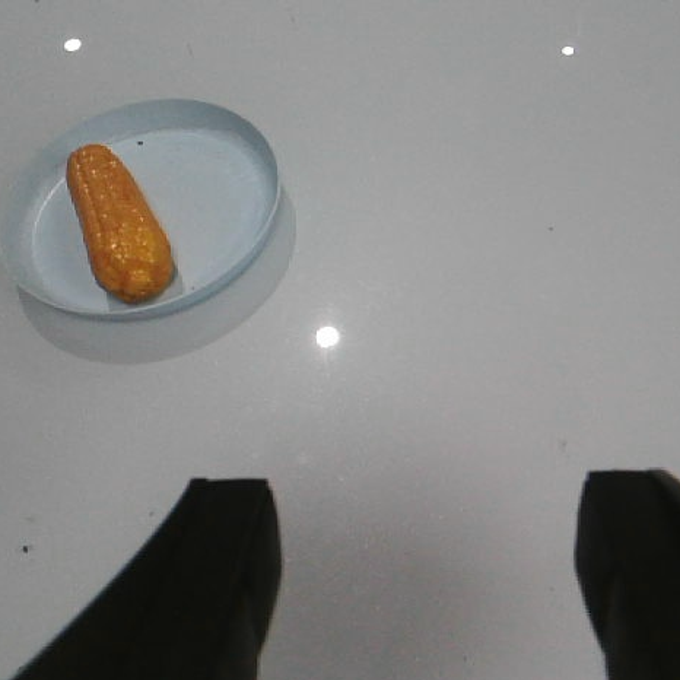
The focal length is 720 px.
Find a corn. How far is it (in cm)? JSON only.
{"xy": [126, 240], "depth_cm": 42.5}
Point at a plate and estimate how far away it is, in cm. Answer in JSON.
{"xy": [203, 167], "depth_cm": 51.1}
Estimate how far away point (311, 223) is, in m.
0.479
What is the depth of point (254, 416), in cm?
40.7
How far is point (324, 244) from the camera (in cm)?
46.9
